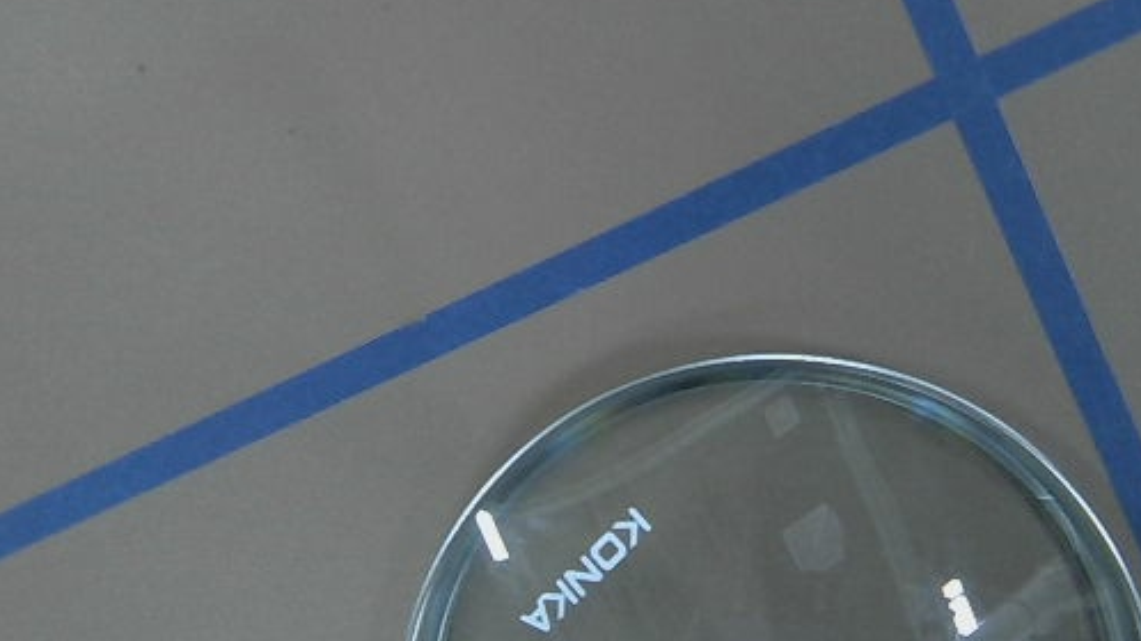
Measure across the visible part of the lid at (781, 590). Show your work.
Real size ≈ 16.7 cm
Edge pixels: (425, 590), (1132, 590)
Apparent size = 1132 − 425 = 707 px
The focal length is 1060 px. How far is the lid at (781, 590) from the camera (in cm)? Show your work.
Distance from the camera = focal length × real size ÷ apparent size = 1060 × 16.7 ÷ 707 = 25.0 cm
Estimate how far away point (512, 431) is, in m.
0.252
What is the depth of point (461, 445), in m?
0.252
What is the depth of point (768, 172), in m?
0.242
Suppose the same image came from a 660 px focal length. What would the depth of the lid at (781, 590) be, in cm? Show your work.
Distance from the camera = focal length × real size ÷ apparent size = 660 × 16.7 ÷ 707 = 15.6 cm
